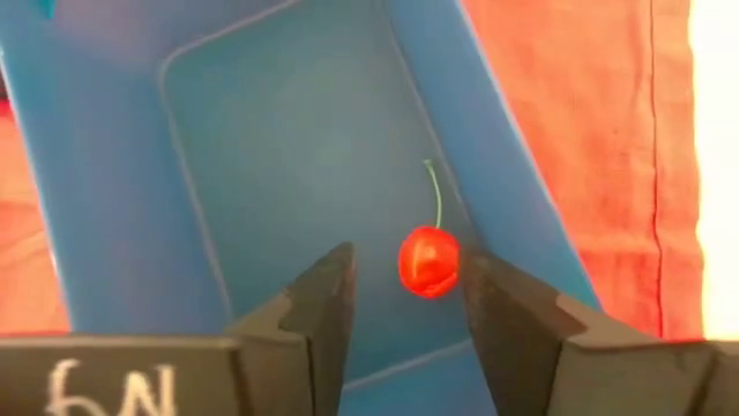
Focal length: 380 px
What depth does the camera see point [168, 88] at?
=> 0.176 metres
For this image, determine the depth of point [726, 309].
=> 0.145 metres
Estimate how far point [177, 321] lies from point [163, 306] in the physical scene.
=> 0.008 metres
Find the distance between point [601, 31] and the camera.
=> 0.160 metres
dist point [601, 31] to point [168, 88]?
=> 0.197 metres
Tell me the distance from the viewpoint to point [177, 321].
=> 0.133 metres
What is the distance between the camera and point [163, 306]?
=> 0.130 metres
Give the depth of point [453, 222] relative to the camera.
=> 0.157 metres
